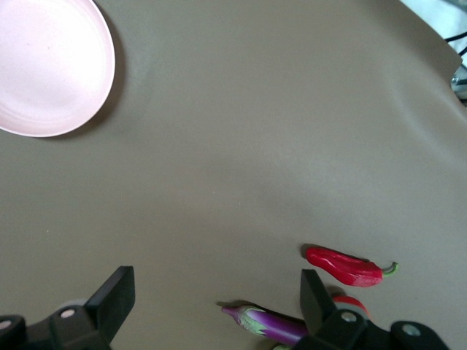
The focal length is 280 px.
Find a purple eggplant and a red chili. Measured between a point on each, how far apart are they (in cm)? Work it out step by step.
Purple eggplant: at (273, 326), depth: about 45.2 cm
Red chili: at (351, 270), depth: about 44.6 cm
Gap in the image plane: about 15.4 cm
Depth gap = 45.2 - 44.6 = 0.6 cm
Distance = sqrt(gap in the image plane^2 + depth gap^2) = sqrt(15.4^2 + 0.6^2) = 15.4 cm
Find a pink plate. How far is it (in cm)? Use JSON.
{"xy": [57, 55], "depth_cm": 35.4}
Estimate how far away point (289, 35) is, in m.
0.389
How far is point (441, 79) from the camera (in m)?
0.427
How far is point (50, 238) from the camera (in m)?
0.407
